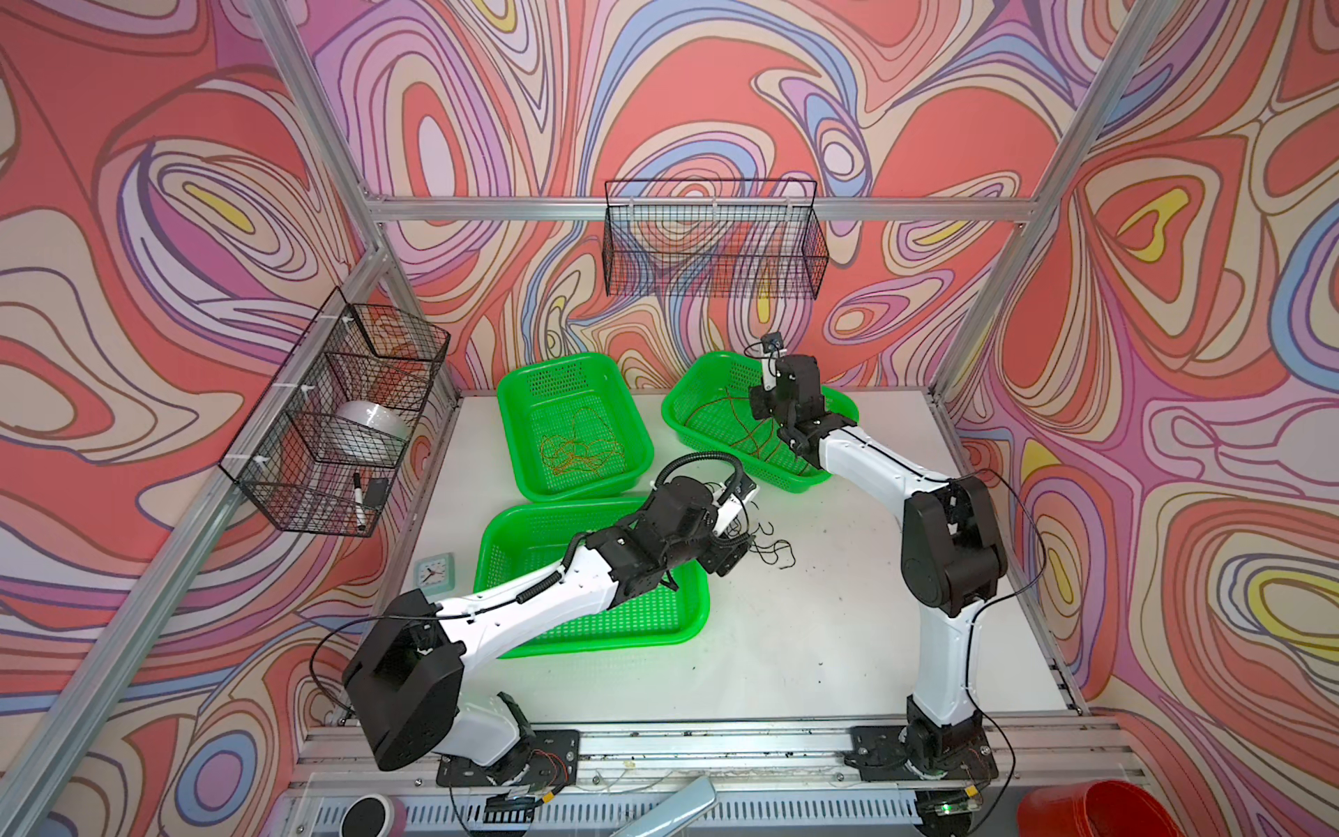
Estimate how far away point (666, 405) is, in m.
1.10
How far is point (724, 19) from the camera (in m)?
0.75
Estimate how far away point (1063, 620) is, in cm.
88.5
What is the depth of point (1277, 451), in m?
0.57
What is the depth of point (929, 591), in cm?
55.7
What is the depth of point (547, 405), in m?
1.20
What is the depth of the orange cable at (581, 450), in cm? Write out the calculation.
Edge pixels: (553, 471), (609, 430)
Real size: about 15.6 cm
Apparent size = sqrt((609 - 553)^2 + (471 - 430)^2) = 69 px
Focal length: about 510 px
Depth = focal length * real size / apparent size = 510 * 15.6 / 69 = 115.3 cm
